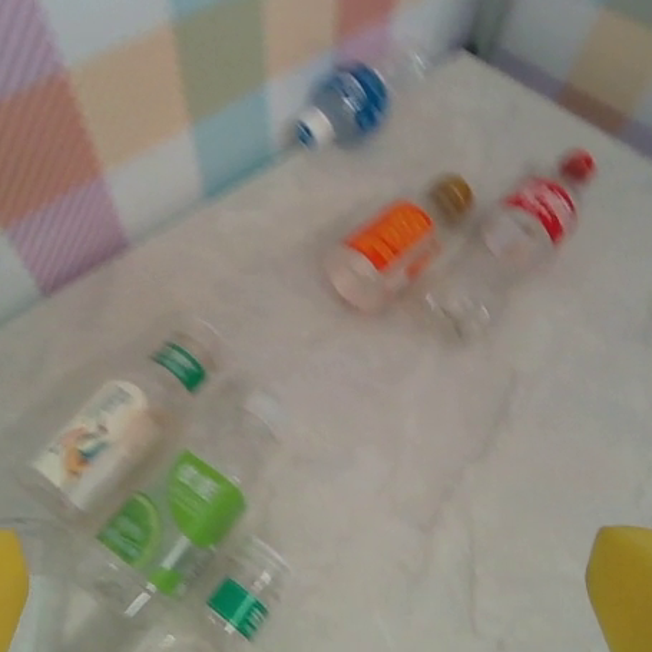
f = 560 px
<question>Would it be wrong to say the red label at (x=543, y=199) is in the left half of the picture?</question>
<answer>Yes.</answer>
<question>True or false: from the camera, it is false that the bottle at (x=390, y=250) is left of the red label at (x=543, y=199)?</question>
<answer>False.</answer>
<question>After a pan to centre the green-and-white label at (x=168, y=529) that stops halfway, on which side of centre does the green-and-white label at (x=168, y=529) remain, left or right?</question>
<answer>Left.</answer>
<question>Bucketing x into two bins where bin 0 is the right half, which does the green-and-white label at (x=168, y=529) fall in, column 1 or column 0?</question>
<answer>Column 1.</answer>
